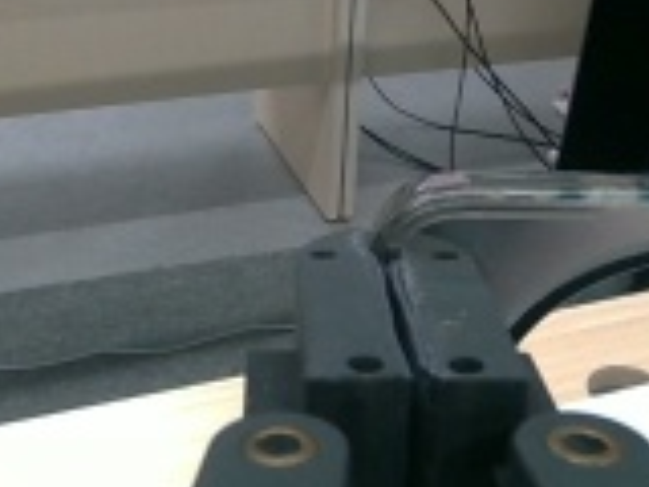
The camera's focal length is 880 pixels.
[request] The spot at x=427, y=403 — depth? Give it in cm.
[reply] Estimated at 7.8 centimetres.
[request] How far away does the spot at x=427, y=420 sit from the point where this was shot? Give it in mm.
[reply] 78 millimetres from the camera.
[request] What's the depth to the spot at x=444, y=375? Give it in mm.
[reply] Around 77 millimetres.
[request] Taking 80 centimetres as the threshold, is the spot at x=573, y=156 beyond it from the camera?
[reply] yep
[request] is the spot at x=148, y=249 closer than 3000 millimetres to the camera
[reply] yep
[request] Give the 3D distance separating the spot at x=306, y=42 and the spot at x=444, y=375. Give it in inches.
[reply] Close to 65.4 inches.
